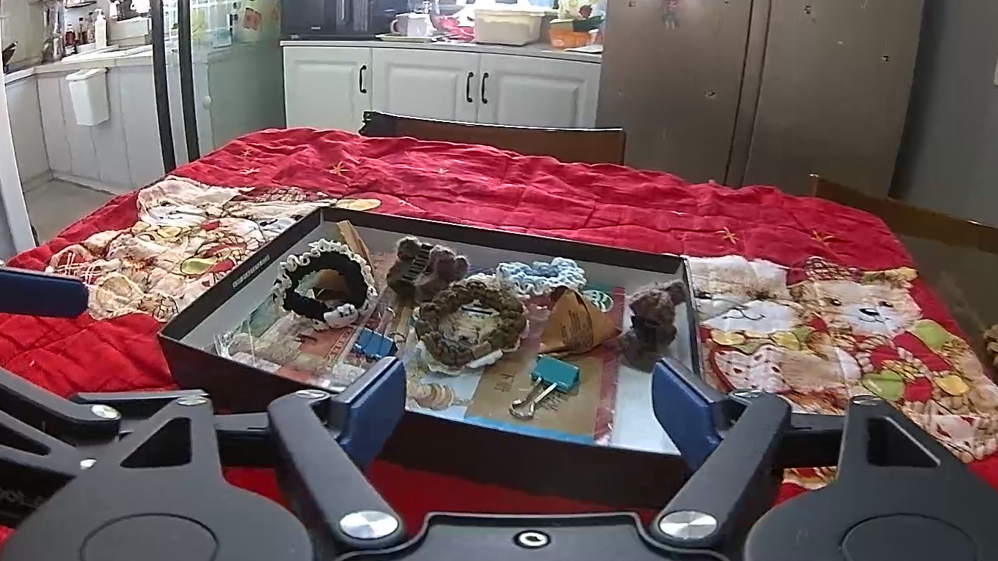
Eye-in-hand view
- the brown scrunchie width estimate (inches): 3
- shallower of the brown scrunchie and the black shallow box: black shallow box
